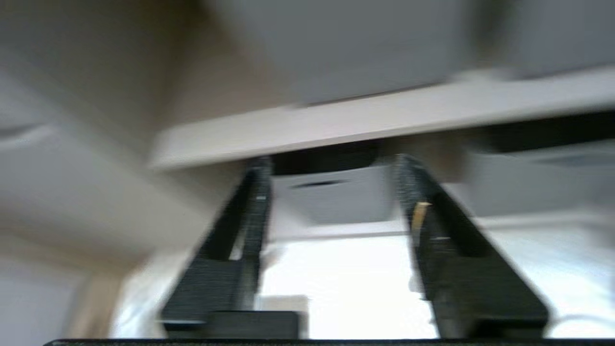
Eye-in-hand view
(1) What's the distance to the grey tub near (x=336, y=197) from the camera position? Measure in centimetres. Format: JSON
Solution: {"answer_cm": 57.6}
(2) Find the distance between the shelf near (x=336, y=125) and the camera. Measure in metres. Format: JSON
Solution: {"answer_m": 0.397}
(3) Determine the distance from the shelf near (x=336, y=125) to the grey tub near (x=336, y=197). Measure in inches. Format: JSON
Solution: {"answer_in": 8.2}
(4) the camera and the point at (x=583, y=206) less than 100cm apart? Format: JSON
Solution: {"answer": true}
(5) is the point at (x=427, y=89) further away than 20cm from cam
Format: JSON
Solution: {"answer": true}
